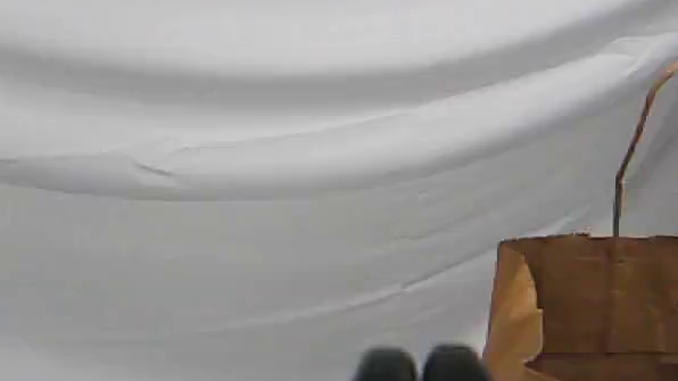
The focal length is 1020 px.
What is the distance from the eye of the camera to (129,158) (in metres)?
1.135

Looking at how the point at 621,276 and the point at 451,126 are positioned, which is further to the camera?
the point at 451,126

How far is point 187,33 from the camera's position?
1.108 metres

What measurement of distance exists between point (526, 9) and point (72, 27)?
0.515 metres

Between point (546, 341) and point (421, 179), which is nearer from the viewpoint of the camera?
point (546, 341)

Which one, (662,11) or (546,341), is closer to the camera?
(546,341)

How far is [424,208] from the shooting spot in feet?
4.212

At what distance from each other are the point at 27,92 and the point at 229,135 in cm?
21.5

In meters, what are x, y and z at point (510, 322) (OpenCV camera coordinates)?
(0.071, 0.055, 0.424)

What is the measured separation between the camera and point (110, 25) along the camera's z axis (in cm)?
108.7

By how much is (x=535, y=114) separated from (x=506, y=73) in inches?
2.73

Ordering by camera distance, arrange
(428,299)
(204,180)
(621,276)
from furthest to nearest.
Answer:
(428,299), (204,180), (621,276)

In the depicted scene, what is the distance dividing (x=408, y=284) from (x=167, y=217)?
342 mm

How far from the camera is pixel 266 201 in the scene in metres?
1.205

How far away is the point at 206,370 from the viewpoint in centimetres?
128.6

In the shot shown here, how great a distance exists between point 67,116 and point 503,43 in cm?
50.1

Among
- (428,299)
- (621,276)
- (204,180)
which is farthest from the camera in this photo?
(428,299)

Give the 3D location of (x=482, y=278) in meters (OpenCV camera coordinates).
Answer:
(0.195, 0.119, 1.382)

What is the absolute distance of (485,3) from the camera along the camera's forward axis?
119.0cm

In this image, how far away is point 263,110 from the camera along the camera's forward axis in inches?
45.58

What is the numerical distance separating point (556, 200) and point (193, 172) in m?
0.496

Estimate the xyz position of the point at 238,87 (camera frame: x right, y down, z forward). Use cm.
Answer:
(-11.1, -11.4, 113.8)

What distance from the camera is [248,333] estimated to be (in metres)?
1.285
